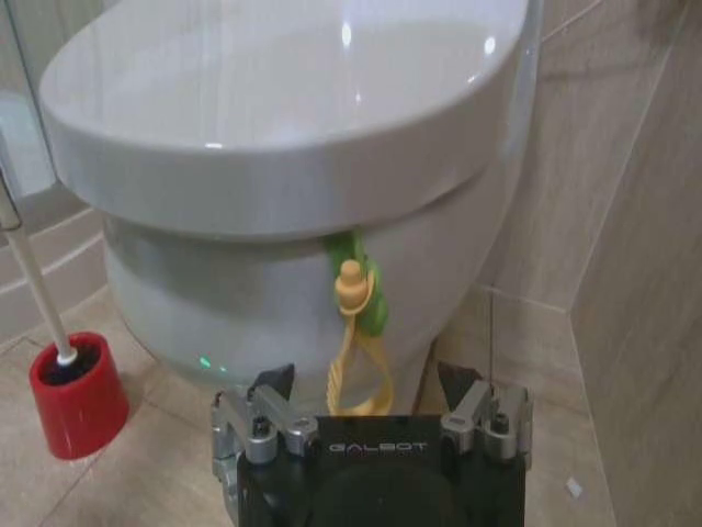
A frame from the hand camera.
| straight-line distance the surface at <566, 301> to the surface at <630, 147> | 0.25 m. |
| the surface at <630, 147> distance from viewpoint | 0.65 m. |
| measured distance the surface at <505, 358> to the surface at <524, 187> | 0.27 m. |
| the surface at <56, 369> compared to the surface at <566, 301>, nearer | The surface at <56, 369>. |
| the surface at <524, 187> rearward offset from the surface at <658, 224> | 0.17 m. |
